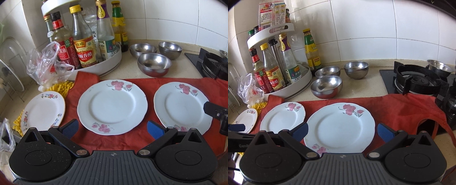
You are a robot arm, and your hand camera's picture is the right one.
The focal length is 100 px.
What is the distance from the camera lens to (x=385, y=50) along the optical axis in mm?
506

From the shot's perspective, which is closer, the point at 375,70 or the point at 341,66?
the point at 375,70

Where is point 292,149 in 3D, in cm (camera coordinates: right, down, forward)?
(-3.5, 3.5, 6.2)

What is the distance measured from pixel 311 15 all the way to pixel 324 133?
0.58 m

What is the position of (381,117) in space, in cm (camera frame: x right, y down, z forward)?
(10.5, 4.9, 26.7)

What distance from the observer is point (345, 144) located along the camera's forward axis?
0.22 metres

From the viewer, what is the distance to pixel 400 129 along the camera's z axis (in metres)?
0.21

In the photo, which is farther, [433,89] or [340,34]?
[340,34]

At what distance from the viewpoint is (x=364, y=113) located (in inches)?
10.62

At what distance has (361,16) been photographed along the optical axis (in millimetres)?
412

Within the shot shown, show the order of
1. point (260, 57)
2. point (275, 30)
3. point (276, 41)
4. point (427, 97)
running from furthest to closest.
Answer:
point (276, 41) → point (260, 57) → point (275, 30) → point (427, 97)

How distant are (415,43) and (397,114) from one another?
48.9cm

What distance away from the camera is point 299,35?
503mm

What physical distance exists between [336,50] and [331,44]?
0.04 m

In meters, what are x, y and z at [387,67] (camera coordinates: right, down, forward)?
(0.251, -0.171, 0.531)

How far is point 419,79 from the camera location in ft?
1.12

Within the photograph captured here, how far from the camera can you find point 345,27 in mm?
463

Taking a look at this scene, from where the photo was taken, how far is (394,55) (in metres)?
0.51

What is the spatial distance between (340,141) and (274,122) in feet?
0.77

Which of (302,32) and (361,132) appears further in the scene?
(302,32)

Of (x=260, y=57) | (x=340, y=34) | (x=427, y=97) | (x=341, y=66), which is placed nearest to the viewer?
(x=427, y=97)

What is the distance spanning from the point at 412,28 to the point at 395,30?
0.339 feet
